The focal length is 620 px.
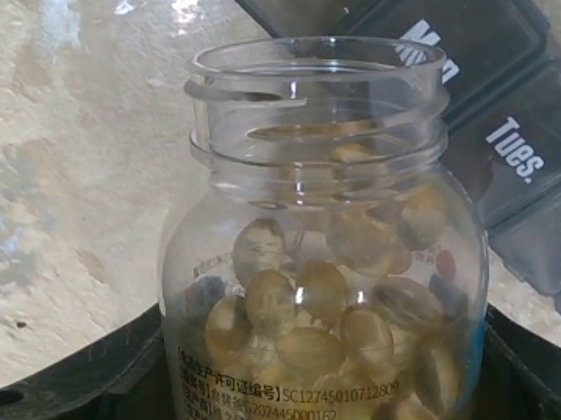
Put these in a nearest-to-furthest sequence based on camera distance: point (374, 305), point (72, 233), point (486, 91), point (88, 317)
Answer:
point (374, 305), point (486, 91), point (72, 233), point (88, 317)

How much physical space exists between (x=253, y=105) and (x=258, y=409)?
0.135ft

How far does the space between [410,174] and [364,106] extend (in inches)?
0.46

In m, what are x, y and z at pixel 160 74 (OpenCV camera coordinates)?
(-0.028, -0.032, 0.149)

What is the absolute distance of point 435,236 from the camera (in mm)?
88

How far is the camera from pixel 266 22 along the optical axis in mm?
117

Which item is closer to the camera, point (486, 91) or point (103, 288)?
point (486, 91)

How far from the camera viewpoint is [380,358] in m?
0.081

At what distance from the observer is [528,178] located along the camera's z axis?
0.127m

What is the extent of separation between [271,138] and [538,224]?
0.078 m

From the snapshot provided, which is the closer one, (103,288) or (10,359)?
(103,288)

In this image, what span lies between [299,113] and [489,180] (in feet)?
0.203

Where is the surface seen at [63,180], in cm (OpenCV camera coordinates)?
(-5.9, -0.8, 17.3)

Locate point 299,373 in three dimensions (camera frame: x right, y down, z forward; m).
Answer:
(0.003, 0.021, 0.080)

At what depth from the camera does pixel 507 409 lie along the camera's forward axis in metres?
0.086

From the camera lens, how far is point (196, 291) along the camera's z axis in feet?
0.291

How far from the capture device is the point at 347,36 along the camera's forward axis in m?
0.114

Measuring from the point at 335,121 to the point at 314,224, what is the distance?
14 mm

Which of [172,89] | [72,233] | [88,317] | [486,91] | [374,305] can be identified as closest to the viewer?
[374,305]

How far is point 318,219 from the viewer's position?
0.084m

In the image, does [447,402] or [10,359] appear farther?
[10,359]

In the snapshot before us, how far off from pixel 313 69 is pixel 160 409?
0.181 ft

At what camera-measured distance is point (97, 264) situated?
7.54 inches
